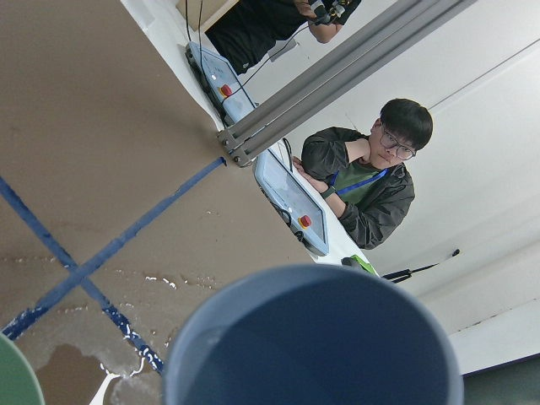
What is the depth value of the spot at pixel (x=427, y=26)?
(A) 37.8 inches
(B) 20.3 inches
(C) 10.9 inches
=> B
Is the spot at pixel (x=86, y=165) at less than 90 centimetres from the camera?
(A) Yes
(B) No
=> A
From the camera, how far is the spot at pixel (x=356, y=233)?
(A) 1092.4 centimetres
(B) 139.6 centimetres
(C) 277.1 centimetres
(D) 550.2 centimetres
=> B
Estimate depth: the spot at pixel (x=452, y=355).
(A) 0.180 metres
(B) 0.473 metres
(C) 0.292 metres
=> A
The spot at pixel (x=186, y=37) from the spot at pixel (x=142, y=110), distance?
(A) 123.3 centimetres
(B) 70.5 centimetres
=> B
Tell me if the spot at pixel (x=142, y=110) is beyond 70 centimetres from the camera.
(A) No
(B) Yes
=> A
